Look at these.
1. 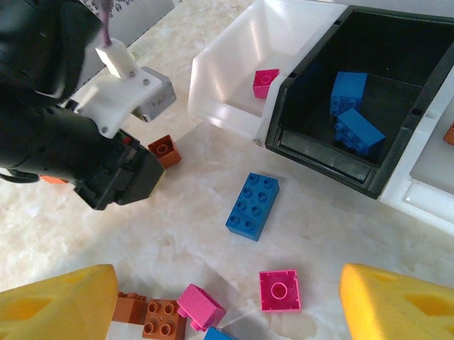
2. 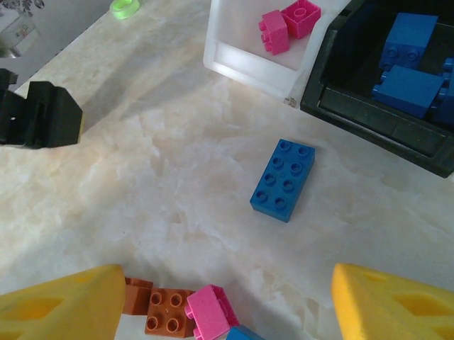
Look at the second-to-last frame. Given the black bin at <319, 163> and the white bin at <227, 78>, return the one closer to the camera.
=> black bin
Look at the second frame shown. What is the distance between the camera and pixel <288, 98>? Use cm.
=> 24.5
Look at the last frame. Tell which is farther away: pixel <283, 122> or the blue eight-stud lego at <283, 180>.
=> pixel <283, 122>
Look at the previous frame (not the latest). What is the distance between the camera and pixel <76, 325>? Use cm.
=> 7.0
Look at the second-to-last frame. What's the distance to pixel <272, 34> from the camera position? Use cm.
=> 39.7
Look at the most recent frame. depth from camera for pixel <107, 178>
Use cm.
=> 29.8
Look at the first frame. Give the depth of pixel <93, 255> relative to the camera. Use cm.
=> 31.7
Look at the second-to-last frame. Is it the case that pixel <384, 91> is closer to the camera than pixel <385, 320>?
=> No
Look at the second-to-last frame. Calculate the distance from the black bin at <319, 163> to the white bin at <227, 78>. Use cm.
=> 18.6
